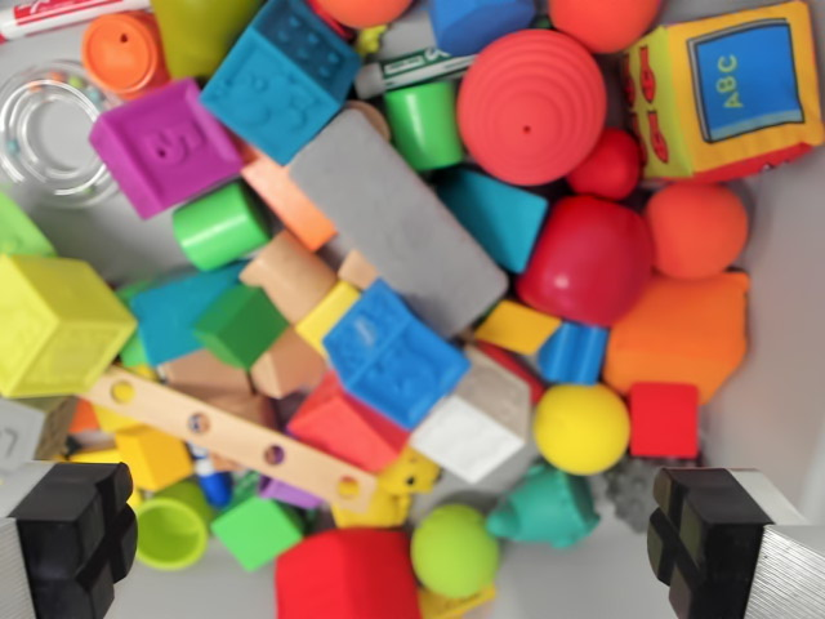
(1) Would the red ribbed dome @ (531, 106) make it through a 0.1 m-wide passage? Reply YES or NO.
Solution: YES
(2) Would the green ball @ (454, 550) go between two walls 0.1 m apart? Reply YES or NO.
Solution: YES
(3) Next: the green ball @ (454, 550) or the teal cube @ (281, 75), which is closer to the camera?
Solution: teal cube
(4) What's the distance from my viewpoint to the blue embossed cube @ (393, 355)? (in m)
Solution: 0.340
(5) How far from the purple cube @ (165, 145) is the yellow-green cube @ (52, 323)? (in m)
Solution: 0.106
